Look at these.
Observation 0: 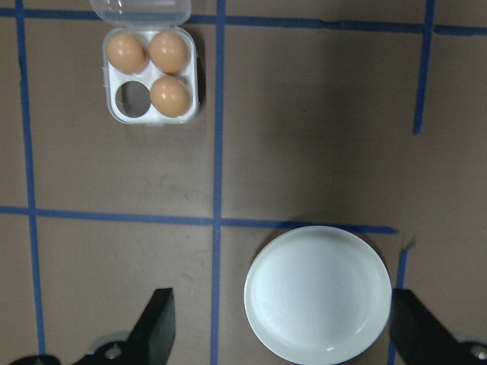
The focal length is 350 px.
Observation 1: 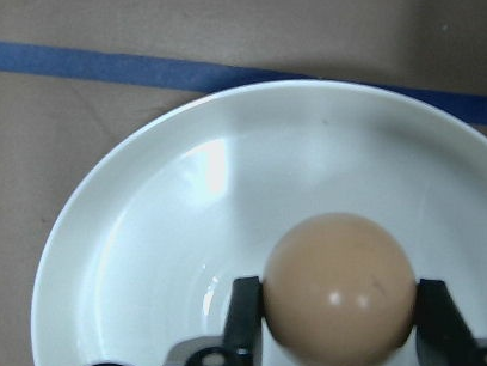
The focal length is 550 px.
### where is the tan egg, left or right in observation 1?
right

